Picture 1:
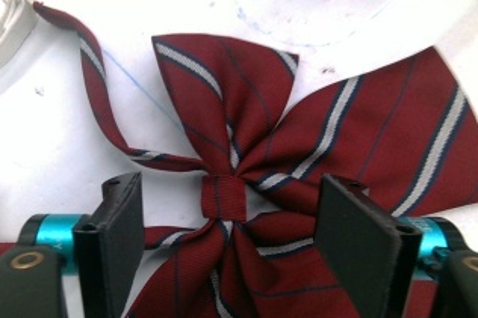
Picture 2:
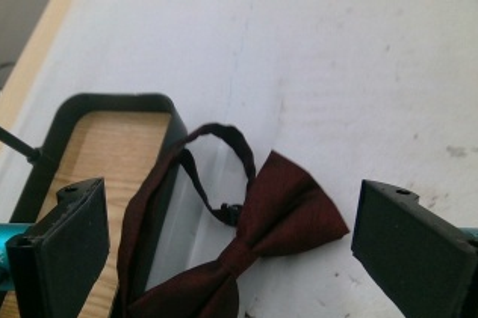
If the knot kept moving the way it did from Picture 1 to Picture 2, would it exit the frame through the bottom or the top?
The bottom.
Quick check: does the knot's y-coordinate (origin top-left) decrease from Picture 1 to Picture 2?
No.
